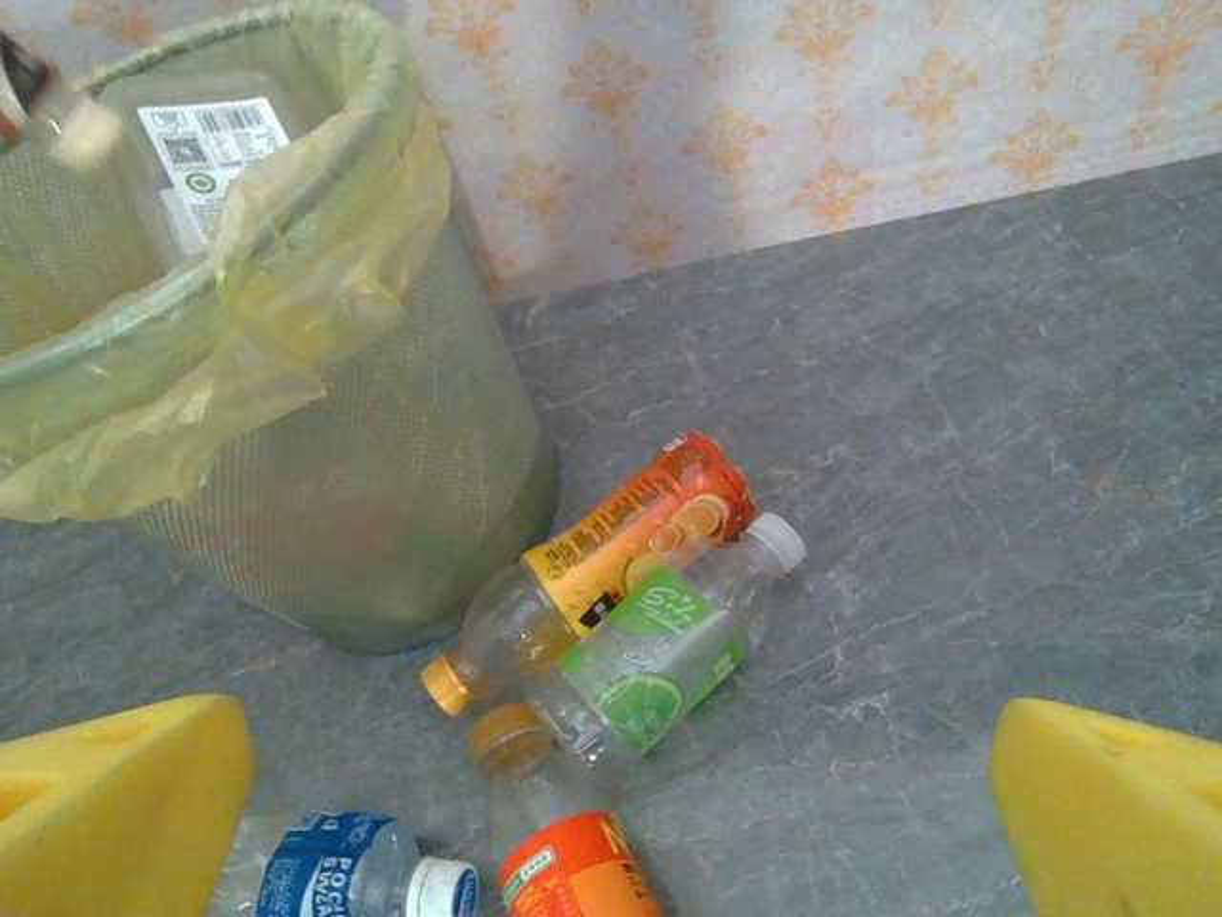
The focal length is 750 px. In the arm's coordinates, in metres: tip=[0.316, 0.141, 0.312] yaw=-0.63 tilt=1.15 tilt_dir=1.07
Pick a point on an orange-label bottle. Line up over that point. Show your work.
Orange-label bottle: at (575, 868)
Spot straight below the gripper: below the picture
Offset right in the picture ≈ -0.090 m
Offset up in the picture ≈ 0.028 m
Picture right, in the arm's axes = (cos(yaw), sin(yaw)) = (cos(-0.63), sin(-0.63)) = (0.808, -0.589)
Picture up, in the arm's axes = (-sin(yaw), cos(yaw)) = (0.589, 0.808)
Move = offset right * picture right + offset up * picture up = -0.090 * (0.808, -0.589) + 0.028 * (0.589, 0.808) = (-0.056, 0.076) m
New position = tip + move = (0.316, 0.141) + (-0.056, 0.076) = (0.260, 0.217) m
Length of the move = sqrt((-0.056)^2 + 0.076^2) = 0.094 m
Lined up before the move (within 0.02 m)? 0.094 >= 0.02, so no
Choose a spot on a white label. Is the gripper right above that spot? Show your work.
White label: at (205, 144)
Spot straight below the gripper: below the picture
Offset right in the picture ≈ -0.219 m
Offset up in the picture ≈ 0.313 m
Picture right, in the arm's axes = (cos(yaw), sin(yaw)) = (cos(-0.63), sin(-0.63)) = (0.808, -0.589)
Picture up, in the arm's axes = (-sin(yaw), cos(yaw)) = (0.589, 0.808)
Move = offset right * picture right + offset up * picture up = -0.219 * (0.808, -0.589) + 0.313 * (0.589, 0.808) = (0.007, 0.382) m
New position = tip + move = (0.316, 0.141) + (0.007, 0.382) = (0.323, 0.523) m
Length of the move = sqrt(0.007^2 + 0.382^2) = 0.382 m
Lined up (within 0.02 m)? 0.382 >= 0.02, so no
